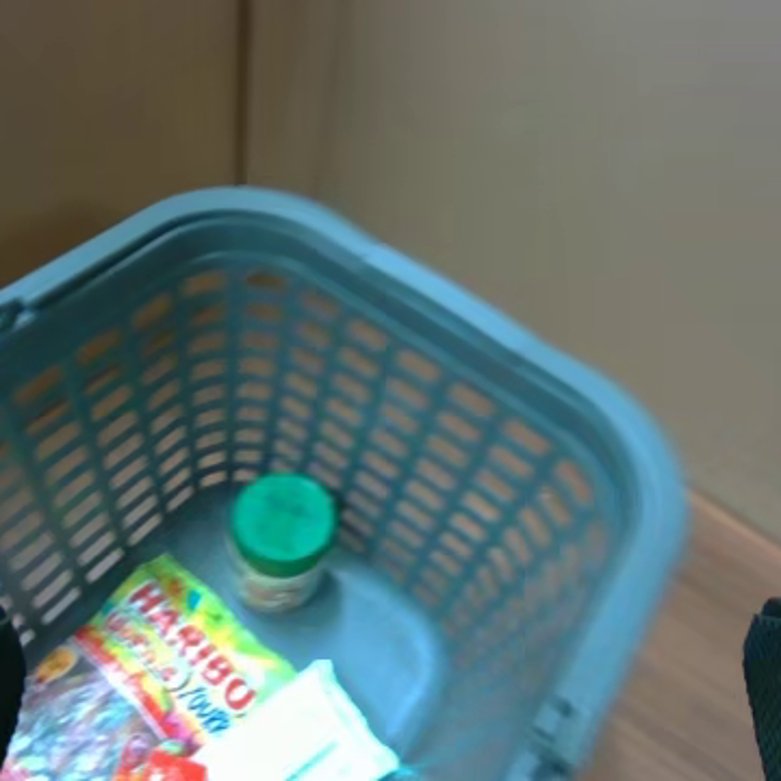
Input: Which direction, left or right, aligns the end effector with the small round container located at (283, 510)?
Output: Pretty sure it's left.
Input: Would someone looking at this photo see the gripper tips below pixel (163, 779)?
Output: No.
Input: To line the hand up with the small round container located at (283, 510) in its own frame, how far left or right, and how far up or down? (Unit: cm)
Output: You'd move 6.7 cm left and 19.5 cm down.
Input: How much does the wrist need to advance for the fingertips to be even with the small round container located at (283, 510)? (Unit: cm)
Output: About 29.9 cm.
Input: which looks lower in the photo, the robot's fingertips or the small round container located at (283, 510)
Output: In the photo, the robot's fingertips appear lower than the small round container located at (283, 510).
